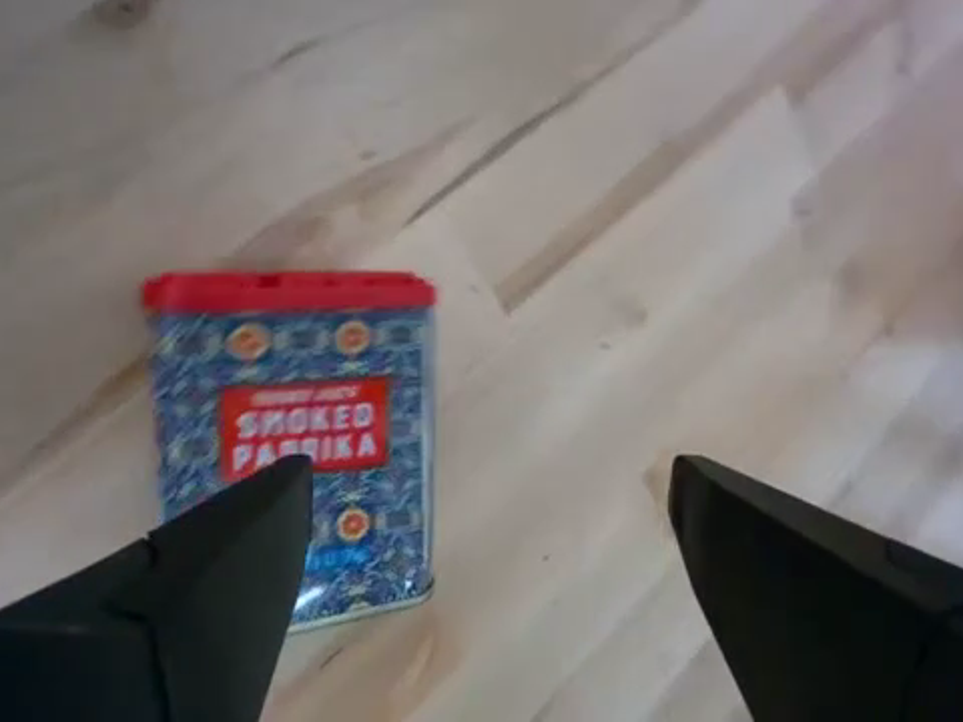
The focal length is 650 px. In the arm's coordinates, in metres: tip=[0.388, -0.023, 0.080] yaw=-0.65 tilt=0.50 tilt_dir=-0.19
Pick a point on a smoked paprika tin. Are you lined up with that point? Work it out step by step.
Smoked paprika tin: at (293, 353)
Where the gripper would land: (391, 424)
Offset right in the image ≈ -0.023 m
Offset up in the image ≈ 0.018 m
Image right, in the arm's axes = (cos(yaw), sin(yaw)) = (cos(-0.65), sin(-0.65)) = (0.796, -0.605)
Image up, in the arm's axes = (-sin(yaw), cos(yaw)) = (0.605, 0.796)
Move = offset right × image right + offset up × image up = -0.023 × (0.796, -0.605) + 0.018 × (0.605, 0.796) = (-0.007, 0.028) m
Goal = tip + move = (0.388, -0.023) + (-0.007, 0.028) = (0.381, 0.005) m
Length of the move = √((-0.007)² + 0.028²) = 0.029 m
Lined up (within 0.02 m)? 0.029 ≥ 0.02, so no
